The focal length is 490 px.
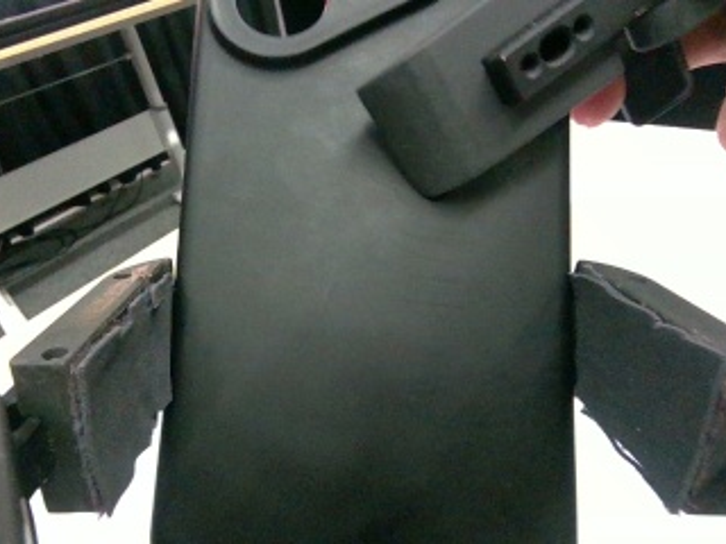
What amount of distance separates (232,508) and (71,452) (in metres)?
0.029

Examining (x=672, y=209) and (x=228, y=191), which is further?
(x=672, y=209)

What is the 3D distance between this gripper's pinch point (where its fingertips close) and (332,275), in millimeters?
30

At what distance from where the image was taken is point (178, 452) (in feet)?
0.266

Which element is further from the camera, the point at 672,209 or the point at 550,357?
the point at 672,209

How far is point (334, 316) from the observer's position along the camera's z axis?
0.084 m

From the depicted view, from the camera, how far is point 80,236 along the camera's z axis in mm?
1851

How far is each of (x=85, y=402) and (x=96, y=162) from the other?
1.789 m

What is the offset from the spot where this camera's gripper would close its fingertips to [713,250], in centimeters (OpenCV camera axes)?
(25.0, -2.3, 25.9)

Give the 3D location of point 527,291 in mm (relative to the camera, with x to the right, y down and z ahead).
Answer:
(27, 3, 85)

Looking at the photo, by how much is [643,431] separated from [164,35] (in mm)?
2411

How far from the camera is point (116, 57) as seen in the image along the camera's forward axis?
5.826 ft

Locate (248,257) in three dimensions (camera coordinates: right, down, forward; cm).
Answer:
(-2.0, -0.3, 8.6)

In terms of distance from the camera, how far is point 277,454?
0.081m

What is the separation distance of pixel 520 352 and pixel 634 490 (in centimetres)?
20.2

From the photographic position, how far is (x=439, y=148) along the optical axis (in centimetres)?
8.6

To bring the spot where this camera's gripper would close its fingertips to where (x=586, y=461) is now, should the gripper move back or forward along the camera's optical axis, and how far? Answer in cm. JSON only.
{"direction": "forward", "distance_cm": 13.6}

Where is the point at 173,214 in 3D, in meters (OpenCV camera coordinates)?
(-0.750, -0.229, 1.894)

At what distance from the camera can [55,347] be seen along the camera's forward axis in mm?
61

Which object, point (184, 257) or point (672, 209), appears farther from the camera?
point (672, 209)

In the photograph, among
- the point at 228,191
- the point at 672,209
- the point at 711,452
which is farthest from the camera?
the point at 672,209

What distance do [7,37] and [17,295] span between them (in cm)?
95.5

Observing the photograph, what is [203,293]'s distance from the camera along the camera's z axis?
0.085m

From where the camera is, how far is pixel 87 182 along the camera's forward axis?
158.6 centimetres

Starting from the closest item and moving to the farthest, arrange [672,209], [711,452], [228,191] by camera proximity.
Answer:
[711,452]
[228,191]
[672,209]

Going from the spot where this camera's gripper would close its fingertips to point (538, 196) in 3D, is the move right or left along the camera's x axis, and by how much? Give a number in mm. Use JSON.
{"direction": "right", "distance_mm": 29}
